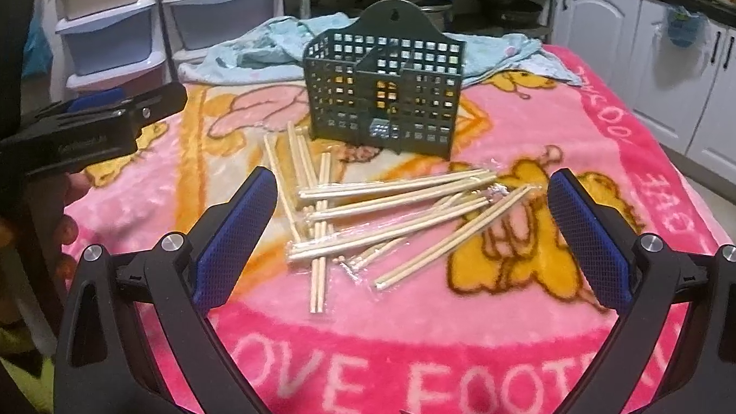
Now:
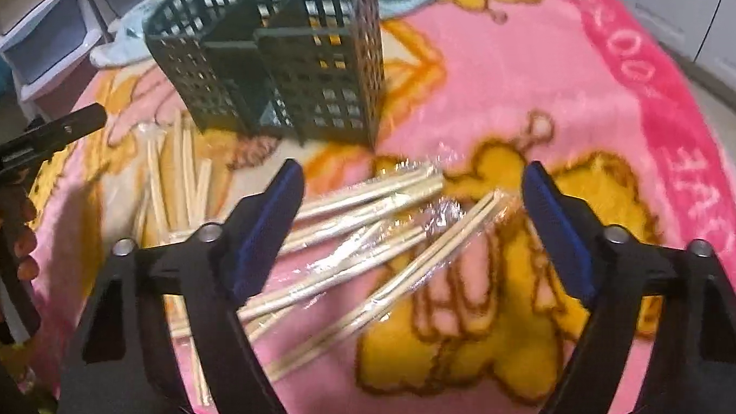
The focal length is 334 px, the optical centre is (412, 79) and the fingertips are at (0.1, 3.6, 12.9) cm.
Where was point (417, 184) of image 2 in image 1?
[483, 174]
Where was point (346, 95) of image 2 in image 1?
[442, 120]
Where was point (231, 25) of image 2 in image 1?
[365, 66]
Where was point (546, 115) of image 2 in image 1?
[557, 148]
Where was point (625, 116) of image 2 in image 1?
[609, 153]
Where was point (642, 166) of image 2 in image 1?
[621, 180]
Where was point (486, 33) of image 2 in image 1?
[516, 105]
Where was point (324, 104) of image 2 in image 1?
[426, 123]
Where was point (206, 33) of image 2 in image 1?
[358, 65]
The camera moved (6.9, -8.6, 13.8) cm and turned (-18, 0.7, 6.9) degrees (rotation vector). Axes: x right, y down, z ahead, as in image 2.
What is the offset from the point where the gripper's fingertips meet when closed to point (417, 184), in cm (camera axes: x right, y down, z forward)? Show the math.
In image 1: (483, 174)
Lens distortion: small
With the camera's turn undone = (483, 174) rotated by (18, -0.7, -6.9) degrees = (481, 58)
Parallax in y = 58 - 184 = -126 px
Pixels from centre = 58 - 79 = -21 px
Depth = (focal length × move down - pixels from centre × move ahead) / parallax = (334 × (-8.6) - (-21) × 13.8) / (-126) = (-2872.4 - (-289.8)) / (-126) = -2582.6 / (-126) = 20.5 cm
Right of the camera ≈ 0.3 cm
Down from the camera ≈ 6.7 cm
Offset = (right, down, depth) - fingertips = (0.3, 6.7, 20.5) - (0.1, 3.6, 12.9) = (0.2, 3.1, 7.6) cm
Between the fingers? no
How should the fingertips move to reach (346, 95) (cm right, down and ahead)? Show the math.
In image 1: (442, 120)
Lens distortion: small
With the camera's turn undone = (442, 120) rotated by (18, -0.7, -6.9) degrees = (437, 11)
Parallax in x = 437 - 346 = 91 px
Pixels from centre = 437 - 412 = 25 px
Depth = (focal length × move right - pixels from centre × move ahead) / parallax = (334 × 6.9 - 25 × 13.8) / 91 = (2304.6 - 345) / 91 = 1959.6 / 91 = 21.5 cm
Right of the camera ≈ -4.4 cm
Down from the camera ≈ 1.0 cm
Offset = (right, down, depth) - fingertips = (-4.4, 1.0, 21.5) - (0.1, 3.6, 12.9) = (-4.5, -2.6, 8.6) cm
Between the fingers? no
